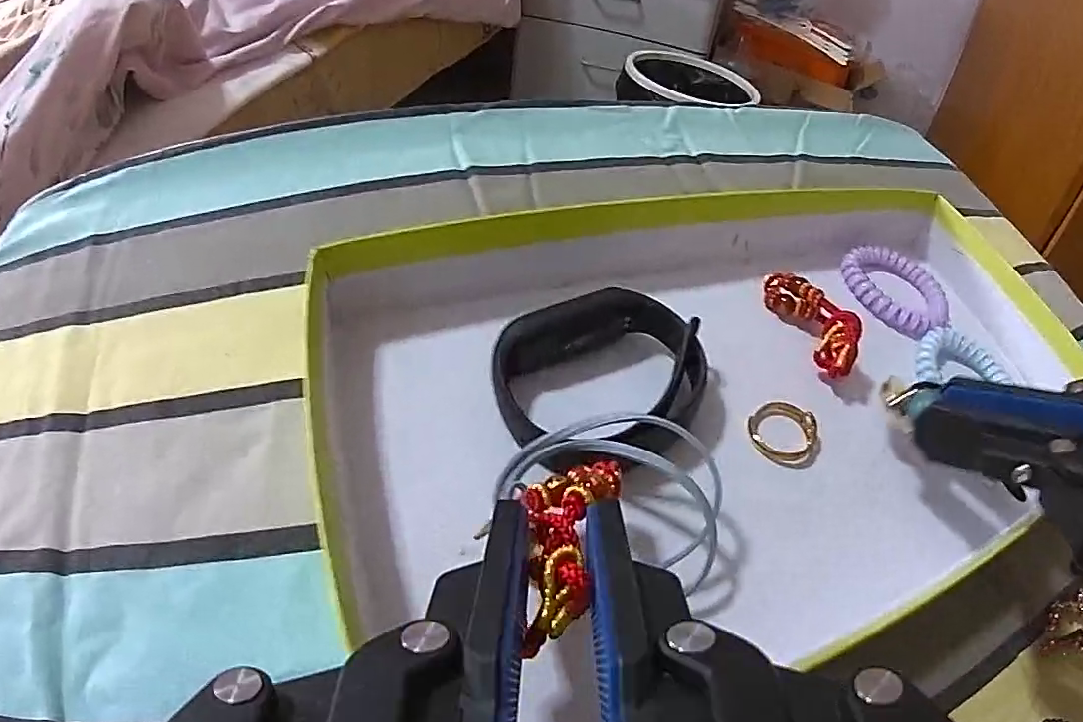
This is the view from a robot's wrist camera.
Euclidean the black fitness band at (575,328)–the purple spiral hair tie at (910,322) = 14.4 cm
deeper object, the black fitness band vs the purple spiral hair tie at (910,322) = the purple spiral hair tie
